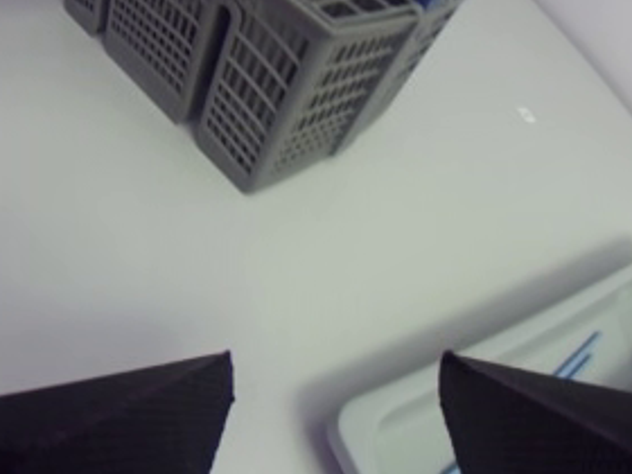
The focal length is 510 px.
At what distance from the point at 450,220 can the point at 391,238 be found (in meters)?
0.053

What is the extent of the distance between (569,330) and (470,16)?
15.39 inches

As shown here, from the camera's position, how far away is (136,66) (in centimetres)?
28.2

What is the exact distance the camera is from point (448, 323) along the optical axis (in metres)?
0.281

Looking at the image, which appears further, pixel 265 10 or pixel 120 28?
pixel 120 28

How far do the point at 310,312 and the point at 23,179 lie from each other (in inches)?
6.43

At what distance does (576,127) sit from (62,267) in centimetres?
49.4

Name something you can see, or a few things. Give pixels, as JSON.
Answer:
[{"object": "organizer", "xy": [375, 443]}]

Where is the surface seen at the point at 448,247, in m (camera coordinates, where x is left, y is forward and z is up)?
(-0.082, 0.314, -0.006)

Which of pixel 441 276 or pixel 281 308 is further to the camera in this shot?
pixel 441 276

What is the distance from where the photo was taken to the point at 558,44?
2.010 feet

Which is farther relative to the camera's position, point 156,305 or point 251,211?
point 251,211

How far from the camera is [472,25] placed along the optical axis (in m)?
0.523

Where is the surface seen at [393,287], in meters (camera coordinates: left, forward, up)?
(-0.043, 0.282, -0.028)

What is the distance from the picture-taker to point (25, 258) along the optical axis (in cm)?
21.2

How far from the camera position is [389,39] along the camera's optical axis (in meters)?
0.233

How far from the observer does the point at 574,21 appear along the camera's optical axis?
644 millimetres

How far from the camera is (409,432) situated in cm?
23.3
